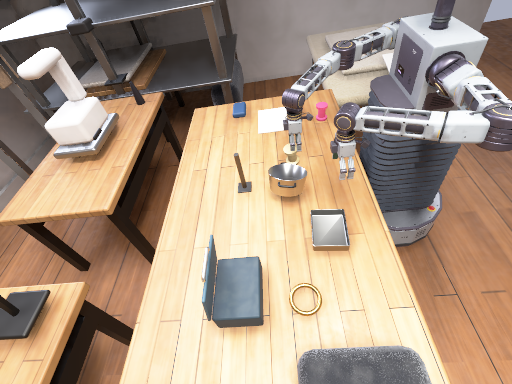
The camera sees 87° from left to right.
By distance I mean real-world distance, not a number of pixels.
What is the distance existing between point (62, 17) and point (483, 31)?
16.620 ft

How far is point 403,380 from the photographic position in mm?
675

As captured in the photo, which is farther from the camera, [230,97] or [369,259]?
[230,97]

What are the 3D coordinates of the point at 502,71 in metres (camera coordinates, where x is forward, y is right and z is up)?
(3.008, 2.731, 1.335)

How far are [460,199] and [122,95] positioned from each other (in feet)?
9.802

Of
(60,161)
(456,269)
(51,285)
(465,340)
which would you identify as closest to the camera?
(51,285)

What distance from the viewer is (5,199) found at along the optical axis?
8.983ft

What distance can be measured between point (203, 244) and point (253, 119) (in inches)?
37.45

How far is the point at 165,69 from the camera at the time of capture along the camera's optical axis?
9.320 ft

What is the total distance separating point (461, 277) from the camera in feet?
5.353

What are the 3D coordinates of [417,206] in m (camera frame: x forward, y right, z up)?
(1.676, 0.997, -0.090)

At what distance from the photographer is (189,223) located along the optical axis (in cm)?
127.6

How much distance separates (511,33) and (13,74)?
5639mm

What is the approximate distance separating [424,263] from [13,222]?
2461mm

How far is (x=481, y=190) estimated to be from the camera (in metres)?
2.019

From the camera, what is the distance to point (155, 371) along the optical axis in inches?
34.71

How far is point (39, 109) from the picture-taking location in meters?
2.492

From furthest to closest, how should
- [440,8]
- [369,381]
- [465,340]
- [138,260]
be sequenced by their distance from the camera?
[138,260], [465,340], [440,8], [369,381]

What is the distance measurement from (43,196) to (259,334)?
5.007 ft

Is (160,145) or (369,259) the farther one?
(160,145)

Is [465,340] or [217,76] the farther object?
[217,76]

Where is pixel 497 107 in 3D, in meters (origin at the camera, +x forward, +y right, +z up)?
(0.693, 0.617, 0.216)

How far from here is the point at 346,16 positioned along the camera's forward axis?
3188 millimetres
